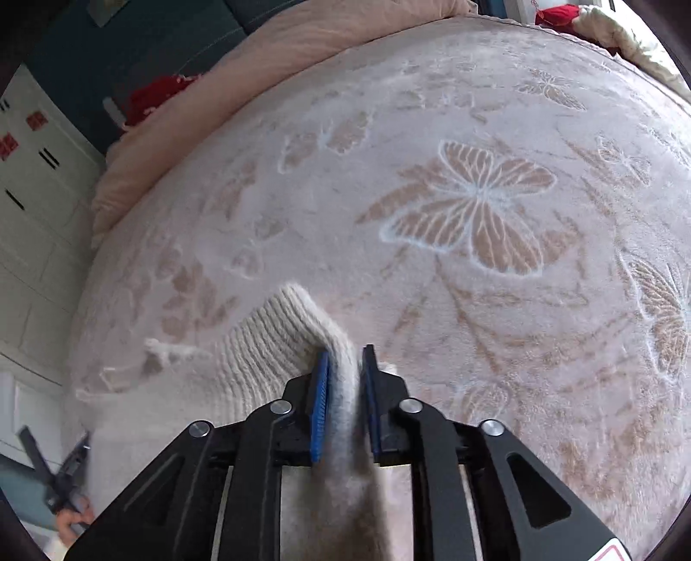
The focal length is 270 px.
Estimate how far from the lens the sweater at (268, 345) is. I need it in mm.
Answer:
about 155 millimeters
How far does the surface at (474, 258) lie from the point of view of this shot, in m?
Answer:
about 0.133 meters
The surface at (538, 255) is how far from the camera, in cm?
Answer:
about 11.7 centimeters
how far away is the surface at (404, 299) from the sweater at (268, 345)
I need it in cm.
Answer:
about 8.4 centimeters
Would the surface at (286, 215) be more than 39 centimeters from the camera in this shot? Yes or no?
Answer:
no
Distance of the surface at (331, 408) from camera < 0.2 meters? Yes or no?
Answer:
yes
